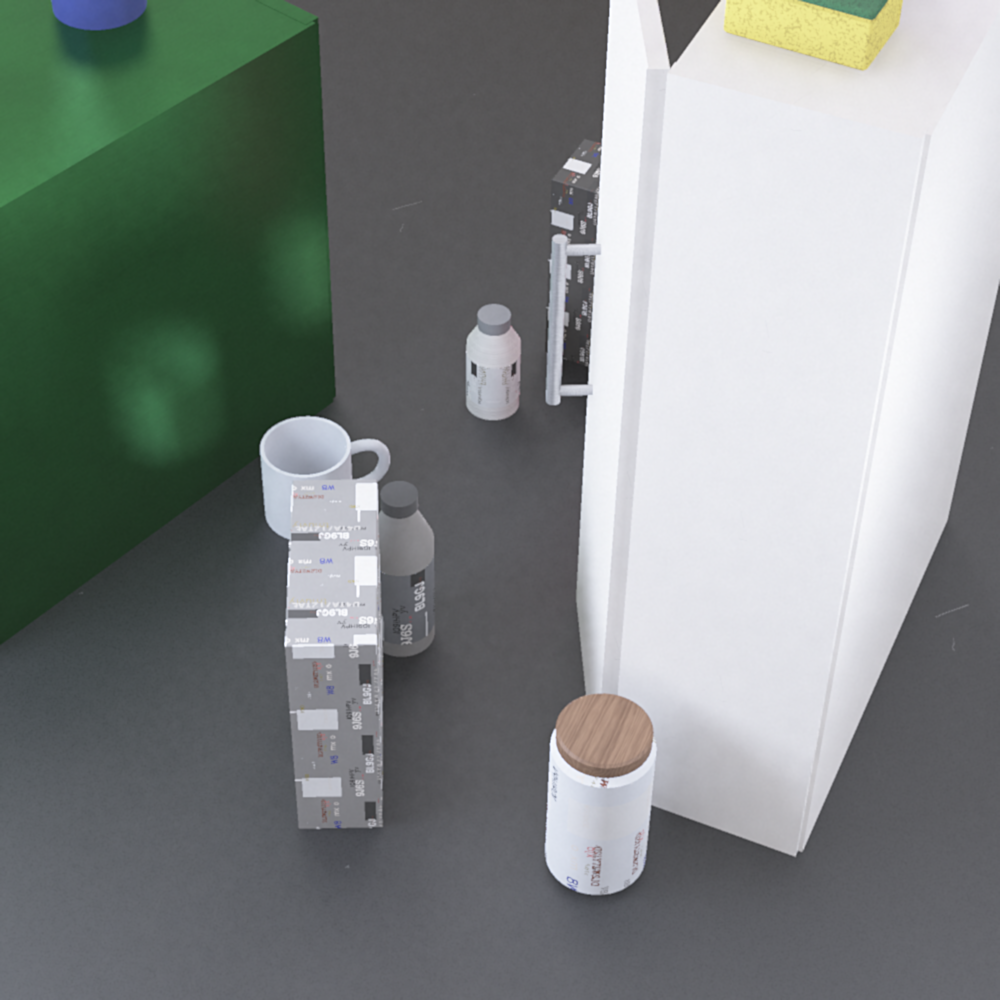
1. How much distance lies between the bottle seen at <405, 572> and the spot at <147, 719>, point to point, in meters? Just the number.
0.24
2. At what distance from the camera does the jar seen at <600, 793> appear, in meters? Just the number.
1.58
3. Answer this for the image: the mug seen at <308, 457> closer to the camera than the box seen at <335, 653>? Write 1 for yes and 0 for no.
0
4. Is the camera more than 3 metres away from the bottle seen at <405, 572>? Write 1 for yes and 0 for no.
0
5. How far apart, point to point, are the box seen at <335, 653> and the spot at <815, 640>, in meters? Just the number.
0.34
